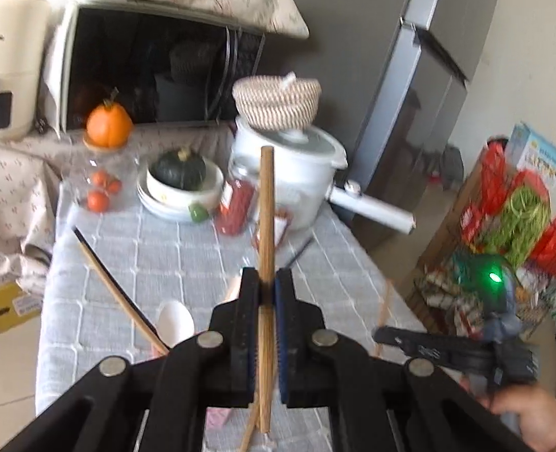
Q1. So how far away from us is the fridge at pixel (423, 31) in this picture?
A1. 0.563 metres

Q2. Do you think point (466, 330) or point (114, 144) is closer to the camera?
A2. Point (114, 144)

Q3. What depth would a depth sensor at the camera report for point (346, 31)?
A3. 0.682 metres

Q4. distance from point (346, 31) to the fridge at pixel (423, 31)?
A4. 0.207 metres

